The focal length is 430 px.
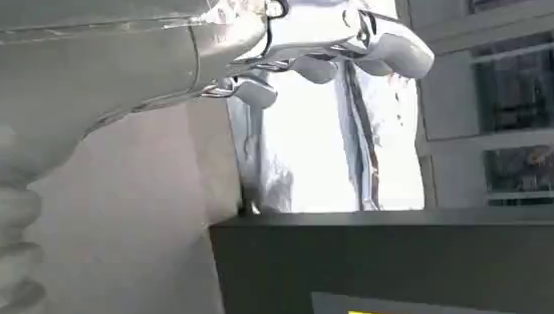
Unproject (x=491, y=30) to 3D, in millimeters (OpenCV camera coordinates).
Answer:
(999, -592, 1906)

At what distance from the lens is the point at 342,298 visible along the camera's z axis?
0.268 meters

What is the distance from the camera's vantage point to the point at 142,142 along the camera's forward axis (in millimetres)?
303

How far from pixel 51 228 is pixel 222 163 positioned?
13.8 centimetres

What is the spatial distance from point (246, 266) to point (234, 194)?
0.070 metres

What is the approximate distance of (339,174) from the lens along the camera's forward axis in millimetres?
422

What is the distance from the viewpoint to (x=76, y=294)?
10.23 inches

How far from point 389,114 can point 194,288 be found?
282 millimetres

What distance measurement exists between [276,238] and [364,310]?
3.02 inches

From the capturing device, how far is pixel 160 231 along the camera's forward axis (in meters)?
0.307

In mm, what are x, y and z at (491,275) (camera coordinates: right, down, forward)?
(110, 61, 207)

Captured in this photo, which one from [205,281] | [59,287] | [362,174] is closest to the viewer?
[59,287]

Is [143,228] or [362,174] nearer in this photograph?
[143,228]

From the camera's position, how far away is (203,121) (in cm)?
34.8

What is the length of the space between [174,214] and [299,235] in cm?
9.4

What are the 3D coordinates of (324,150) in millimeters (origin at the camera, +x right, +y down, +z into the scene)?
(47, -6, 411)

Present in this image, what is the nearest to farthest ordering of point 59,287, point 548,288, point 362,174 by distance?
point 548,288, point 59,287, point 362,174

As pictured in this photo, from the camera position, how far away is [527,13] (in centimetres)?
178.5

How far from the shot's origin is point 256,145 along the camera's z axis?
1.241 ft

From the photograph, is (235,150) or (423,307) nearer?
(423,307)

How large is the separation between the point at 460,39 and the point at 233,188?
1.985m

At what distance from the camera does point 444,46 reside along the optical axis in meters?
2.078
